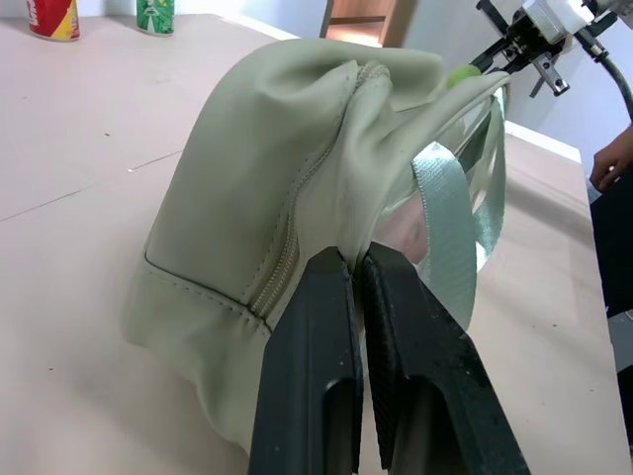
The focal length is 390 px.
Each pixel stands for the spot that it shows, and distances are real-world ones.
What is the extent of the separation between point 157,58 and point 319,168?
509 millimetres

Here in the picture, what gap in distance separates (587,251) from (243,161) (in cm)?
41.7

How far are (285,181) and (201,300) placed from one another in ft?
0.174

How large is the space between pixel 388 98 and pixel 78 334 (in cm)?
18.4

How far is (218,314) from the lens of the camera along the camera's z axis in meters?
0.136

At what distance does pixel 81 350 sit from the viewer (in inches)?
7.36

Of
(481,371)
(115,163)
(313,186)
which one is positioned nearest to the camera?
(481,371)

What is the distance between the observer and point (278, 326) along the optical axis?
2.68 inches

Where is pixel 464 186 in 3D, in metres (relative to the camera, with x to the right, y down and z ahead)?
(0.049, -0.017, 0.127)

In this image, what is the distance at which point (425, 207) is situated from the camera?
117 millimetres

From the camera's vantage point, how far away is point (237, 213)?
0.125 meters

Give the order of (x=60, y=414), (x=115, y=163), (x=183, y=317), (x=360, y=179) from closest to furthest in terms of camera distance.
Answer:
(x=360, y=179), (x=183, y=317), (x=60, y=414), (x=115, y=163)

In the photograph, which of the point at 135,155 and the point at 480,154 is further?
the point at 135,155

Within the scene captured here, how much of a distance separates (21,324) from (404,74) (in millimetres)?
209

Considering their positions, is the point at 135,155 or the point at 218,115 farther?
the point at 135,155

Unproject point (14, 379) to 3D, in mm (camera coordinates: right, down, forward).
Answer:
(-133, 62, 170)

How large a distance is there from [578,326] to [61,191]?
0.397 m

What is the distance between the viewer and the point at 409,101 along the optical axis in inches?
4.86

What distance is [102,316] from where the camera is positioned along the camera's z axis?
204mm

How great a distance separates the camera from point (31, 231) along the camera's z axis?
238 mm

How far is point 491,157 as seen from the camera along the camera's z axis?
17.6 cm

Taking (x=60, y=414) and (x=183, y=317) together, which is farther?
(x=60, y=414)

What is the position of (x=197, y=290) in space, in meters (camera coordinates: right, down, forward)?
(-0.042, 0.018, 0.137)
